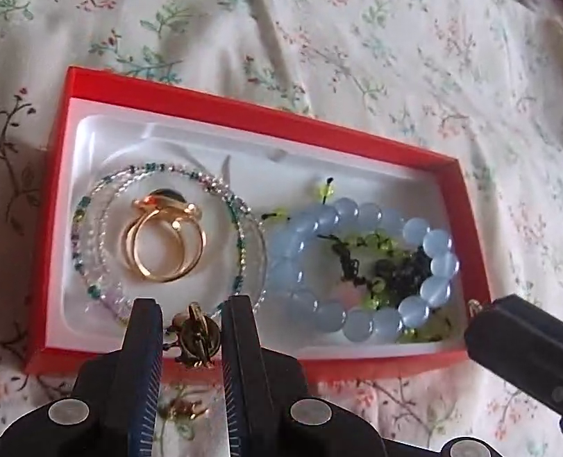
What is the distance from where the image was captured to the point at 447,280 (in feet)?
0.62

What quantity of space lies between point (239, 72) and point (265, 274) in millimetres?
129

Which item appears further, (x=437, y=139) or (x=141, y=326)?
(x=437, y=139)

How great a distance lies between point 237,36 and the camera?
0.28 meters

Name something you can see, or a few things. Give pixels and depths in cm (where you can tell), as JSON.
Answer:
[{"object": "small bronze-gold trinket", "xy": [195, 338], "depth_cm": 12.6}, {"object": "gold rings", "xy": [163, 244]}, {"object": "thin beaded bangles", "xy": [99, 254]}, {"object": "red box", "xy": [253, 113], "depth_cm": 18.3}]

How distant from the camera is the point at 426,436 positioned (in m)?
0.23

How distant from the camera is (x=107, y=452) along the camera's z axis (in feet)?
0.24

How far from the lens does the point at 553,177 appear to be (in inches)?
16.71

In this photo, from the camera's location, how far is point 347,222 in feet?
0.66

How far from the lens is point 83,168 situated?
15.8cm

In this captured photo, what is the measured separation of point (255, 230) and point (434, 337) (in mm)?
89

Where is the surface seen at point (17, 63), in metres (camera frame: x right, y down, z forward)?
(-0.113, -0.071, 0.192)

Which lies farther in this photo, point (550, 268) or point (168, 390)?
point (550, 268)

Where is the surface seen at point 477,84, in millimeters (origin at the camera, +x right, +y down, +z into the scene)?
(194, -133, 458)

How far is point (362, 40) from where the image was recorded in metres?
0.36

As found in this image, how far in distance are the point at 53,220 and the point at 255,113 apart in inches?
3.37

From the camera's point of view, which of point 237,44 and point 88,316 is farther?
point 237,44

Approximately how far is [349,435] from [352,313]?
0.11m
